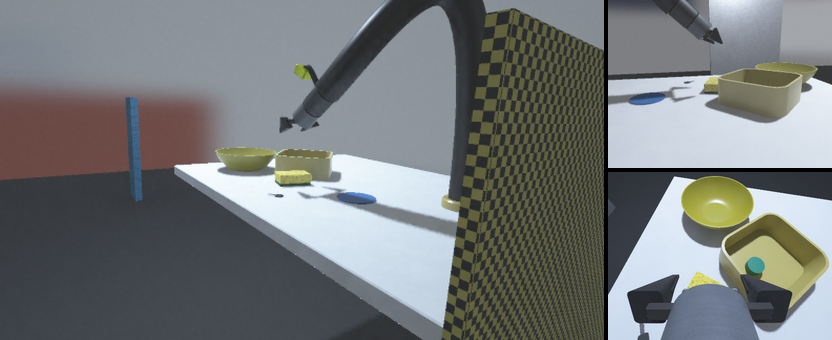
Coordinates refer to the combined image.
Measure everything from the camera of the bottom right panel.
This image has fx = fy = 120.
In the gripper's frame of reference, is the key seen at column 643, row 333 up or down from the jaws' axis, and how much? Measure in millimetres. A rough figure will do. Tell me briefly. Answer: Just 146 millimeters down.
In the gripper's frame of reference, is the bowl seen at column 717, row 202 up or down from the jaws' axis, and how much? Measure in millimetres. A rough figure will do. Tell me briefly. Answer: Just 76 millimeters up.
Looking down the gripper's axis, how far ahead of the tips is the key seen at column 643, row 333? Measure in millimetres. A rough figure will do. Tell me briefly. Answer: 34 millimeters in the pointing direction.
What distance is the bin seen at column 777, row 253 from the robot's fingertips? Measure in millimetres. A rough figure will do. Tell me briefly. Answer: Distance is 240 millimeters.
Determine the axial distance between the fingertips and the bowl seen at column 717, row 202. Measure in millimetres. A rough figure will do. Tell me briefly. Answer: 286 millimeters more.
